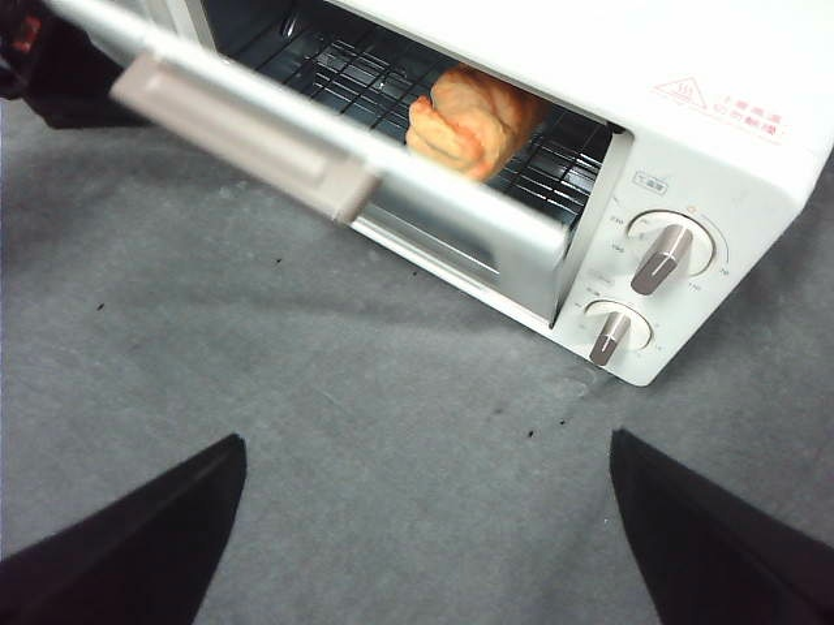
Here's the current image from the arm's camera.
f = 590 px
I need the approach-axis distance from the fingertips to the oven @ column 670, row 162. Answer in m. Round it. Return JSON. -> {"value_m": 0.12}
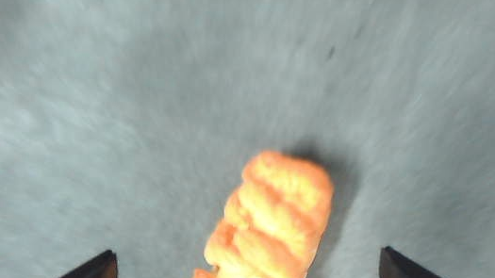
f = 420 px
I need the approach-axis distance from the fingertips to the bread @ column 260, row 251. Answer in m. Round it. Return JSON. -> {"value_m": 0.09}
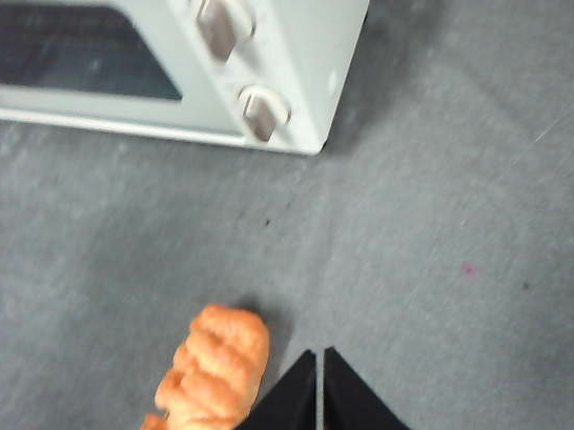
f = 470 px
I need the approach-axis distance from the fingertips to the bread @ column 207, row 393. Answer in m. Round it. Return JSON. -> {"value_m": 0.14}
